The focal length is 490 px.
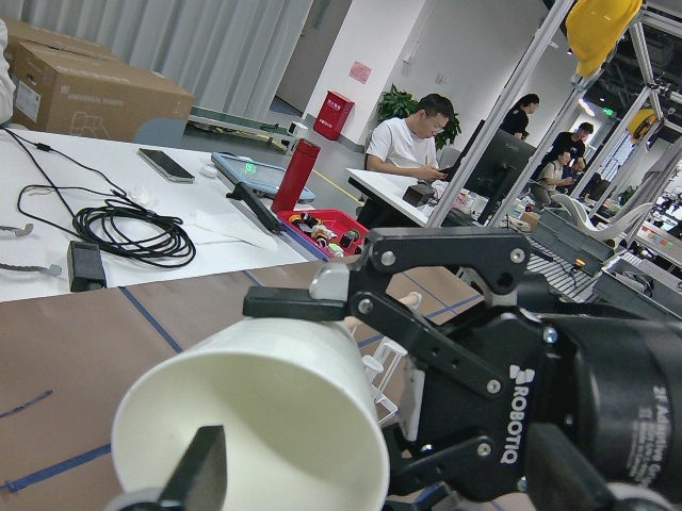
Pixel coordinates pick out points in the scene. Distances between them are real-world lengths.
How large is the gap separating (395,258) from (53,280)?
738mm

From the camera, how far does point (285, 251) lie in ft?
3.994

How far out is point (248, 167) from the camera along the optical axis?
1531 millimetres

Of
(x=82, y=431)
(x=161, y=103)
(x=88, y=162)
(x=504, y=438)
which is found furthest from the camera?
(x=161, y=103)

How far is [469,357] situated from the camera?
194 millimetres

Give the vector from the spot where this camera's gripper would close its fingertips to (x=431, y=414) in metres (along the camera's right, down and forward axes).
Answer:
(0.023, 0.007, 0.042)

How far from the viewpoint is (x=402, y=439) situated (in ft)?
0.675

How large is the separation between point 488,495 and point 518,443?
0.026 meters

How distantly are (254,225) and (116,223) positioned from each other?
36.8 centimetres

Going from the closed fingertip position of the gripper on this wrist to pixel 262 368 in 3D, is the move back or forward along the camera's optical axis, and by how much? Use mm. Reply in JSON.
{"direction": "forward", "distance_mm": 28}

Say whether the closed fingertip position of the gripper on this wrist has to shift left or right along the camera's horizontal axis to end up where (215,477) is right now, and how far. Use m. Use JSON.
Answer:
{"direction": "left", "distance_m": 0.047}

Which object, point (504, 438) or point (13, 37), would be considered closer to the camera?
point (504, 438)

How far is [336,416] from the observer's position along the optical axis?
182mm

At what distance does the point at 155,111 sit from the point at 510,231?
3.161m

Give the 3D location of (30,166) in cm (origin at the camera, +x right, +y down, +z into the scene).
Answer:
(-64.7, -18.8, 101.7)

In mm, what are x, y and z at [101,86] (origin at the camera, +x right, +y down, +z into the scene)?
(-1291, -914, 2634)

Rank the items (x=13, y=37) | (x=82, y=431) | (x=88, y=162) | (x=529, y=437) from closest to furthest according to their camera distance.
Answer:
(x=529, y=437) → (x=82, y=431) → (x=88, y=162) → (x=13, y=37)

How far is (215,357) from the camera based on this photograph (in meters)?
0.178

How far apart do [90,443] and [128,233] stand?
56.0cm

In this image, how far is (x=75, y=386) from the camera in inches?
20.63

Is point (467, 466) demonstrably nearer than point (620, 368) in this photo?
No

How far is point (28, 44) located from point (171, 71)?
132.6 centimetres

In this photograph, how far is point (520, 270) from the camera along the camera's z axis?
196 mm

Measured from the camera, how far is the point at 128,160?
1.264 meters

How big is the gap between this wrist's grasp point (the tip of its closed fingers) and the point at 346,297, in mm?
55

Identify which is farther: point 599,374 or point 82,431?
point 82,431

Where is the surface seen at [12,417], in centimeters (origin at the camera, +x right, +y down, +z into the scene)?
(-31.2, 15.1, 46.2)
